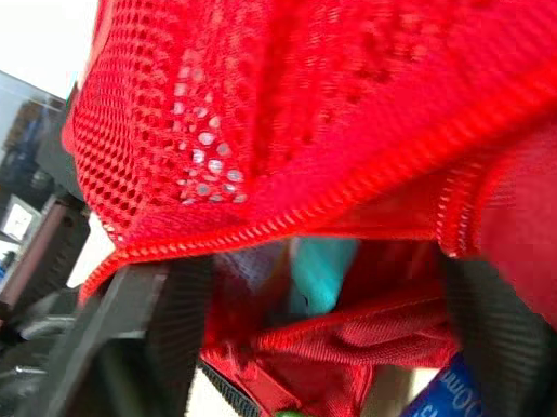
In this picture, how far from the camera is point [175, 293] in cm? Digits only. 6.4
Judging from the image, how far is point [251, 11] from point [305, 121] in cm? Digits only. 2.2
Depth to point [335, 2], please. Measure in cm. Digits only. 6.3
